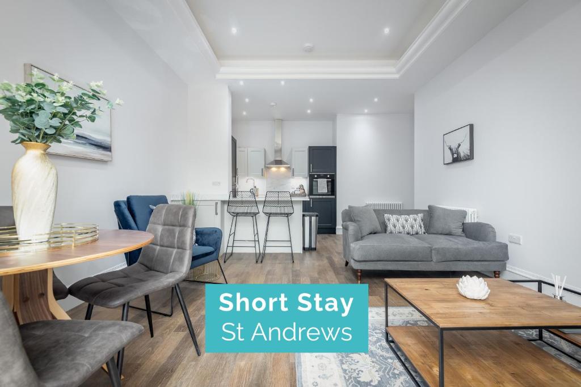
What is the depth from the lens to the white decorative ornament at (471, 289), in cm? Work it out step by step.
Edges: (457, 288), (489, 288)
Actual size across the line of sight: about 19.4 cm
Size in pixels = 489 - 457 = 32 px
Focal length: about 260 px
Depth = focal length * actual size / size in pixels = 260 * 19.4 / 32 = 157.6 cm
